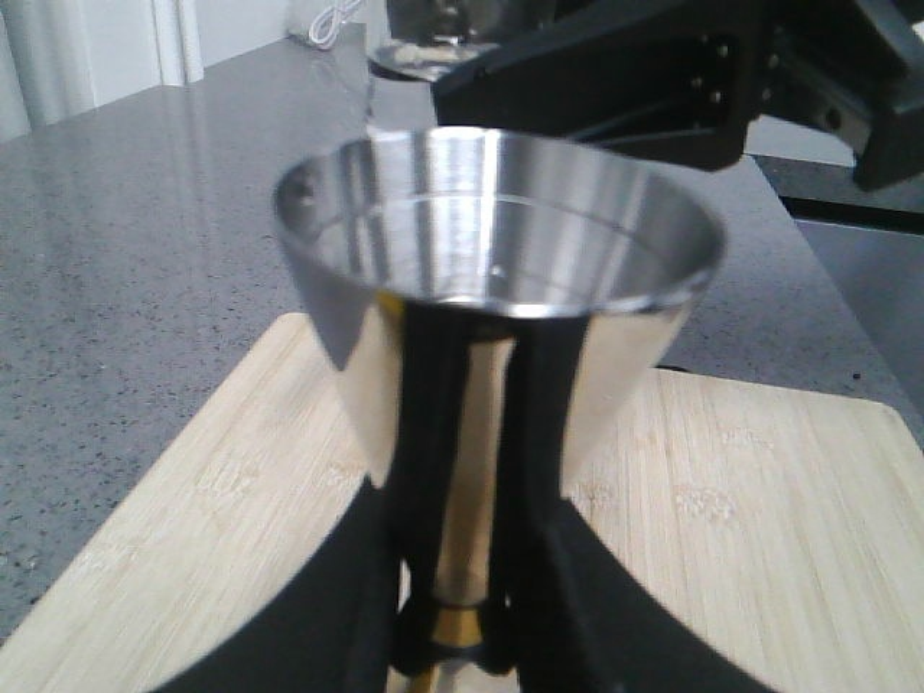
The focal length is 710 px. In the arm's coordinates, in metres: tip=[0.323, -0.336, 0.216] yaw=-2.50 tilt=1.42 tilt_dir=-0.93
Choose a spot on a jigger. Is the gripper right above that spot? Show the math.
Jigger: pixel (498, 288)
Going straight down, the gripper lands at: (460, 519)
Offset right in the image ≈ 0.003 m
Offset up in the image ≈ -0.002 m
Image right, in the arm's axes = (cos(yaw), sin(yaw)) = (cos(-2.50), sin(-2.50)) = (-0.801, -0.598)
Image up, in the arm's axes = (-sin(yaw), cos(yaw)) = (0.598, -0.801)
Move = offset right · image right + offset up · image up = 0.003 · (-0.801, -0.598) + (-0.002) · (0.598, -0.801) = (-0.004, 0.000) m
New position = tip + move = (0.323, -0.336) + (-0.004, 0.000) = (0.319, -0.336) m
Length of the move = √((-0.004)² + 0.000²) = 0.004 m
Lined up (within 0.02 m)? 0.004 < 0.02, so yes
